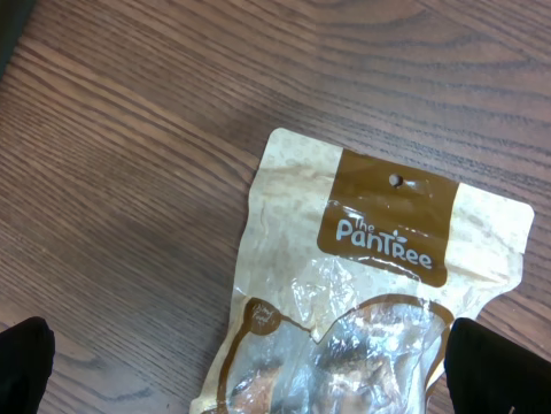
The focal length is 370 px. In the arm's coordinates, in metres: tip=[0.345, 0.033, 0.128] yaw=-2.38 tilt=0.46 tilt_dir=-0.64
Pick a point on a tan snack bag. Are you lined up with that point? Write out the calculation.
Tan snack bag: pixel (383, 247)
Spot straight below the gripper: (258, 266)
Error right in the picture ~ 0.067 m
Error up in the picture ~ 0.012 m
Picture right, in the arm's axes = (cos(yaw), sin(yaw)) = (cos(-2.38), sin(-2.38)) = (-0.724, -0.690)
Picture up, in the arm's axes = (-sin(yaw), cos(yaw)) = (0.690, -0.724)
Move = error right * picture right + error up * picture up = 0.067 * (-0.724, -0.690) + 0.012 * (0.690, -0.724) = (-0.040, -0.055) m
Target = tip + move = (0.345, 0.033) + (-0.040, -0.055) = (0.305, -0.022) m
Distance to move = sqrt((-0.040)**2 + (-0.055)**2) = 0.068 m
Lined up (within 0.02 m)? 0.068 >= 0.02, so no
